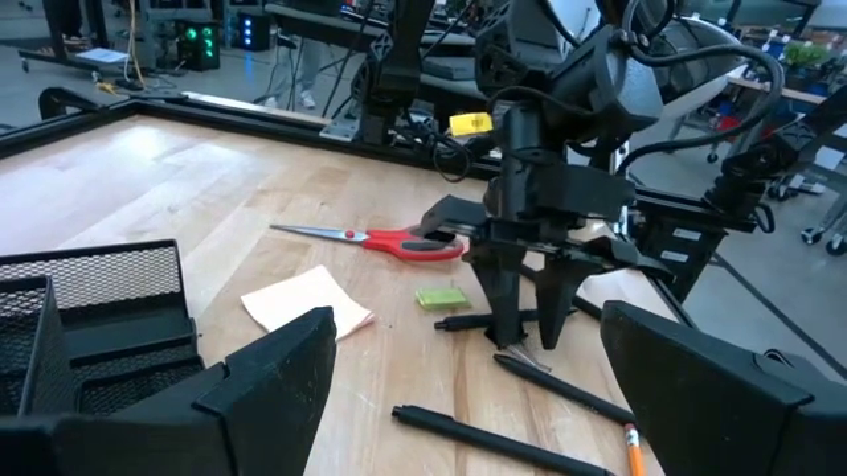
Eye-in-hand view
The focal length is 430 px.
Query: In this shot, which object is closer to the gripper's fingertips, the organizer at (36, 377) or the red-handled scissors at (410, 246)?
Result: The organizer
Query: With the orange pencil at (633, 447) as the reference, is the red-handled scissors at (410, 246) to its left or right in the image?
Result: Left
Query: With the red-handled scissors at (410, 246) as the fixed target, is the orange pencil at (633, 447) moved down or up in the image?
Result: Up
